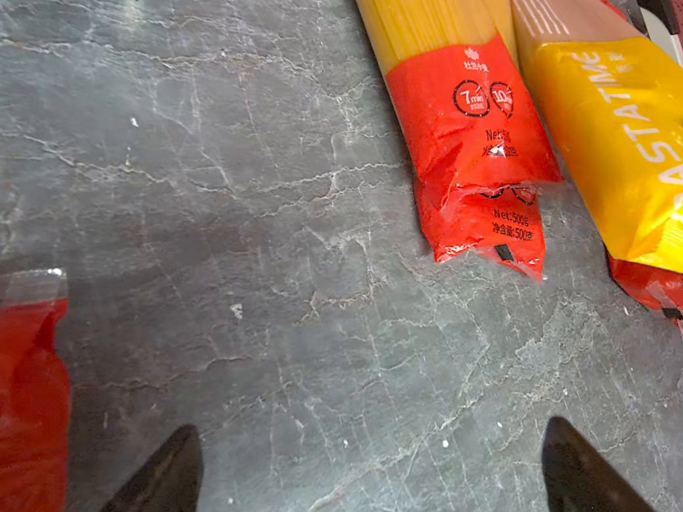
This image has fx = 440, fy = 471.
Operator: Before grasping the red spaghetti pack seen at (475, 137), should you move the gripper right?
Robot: Yes.
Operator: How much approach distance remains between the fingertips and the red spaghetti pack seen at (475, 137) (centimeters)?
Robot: That'd be 15.2 cm.
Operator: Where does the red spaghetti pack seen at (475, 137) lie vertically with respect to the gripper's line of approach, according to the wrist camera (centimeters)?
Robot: 1.0 cm up.
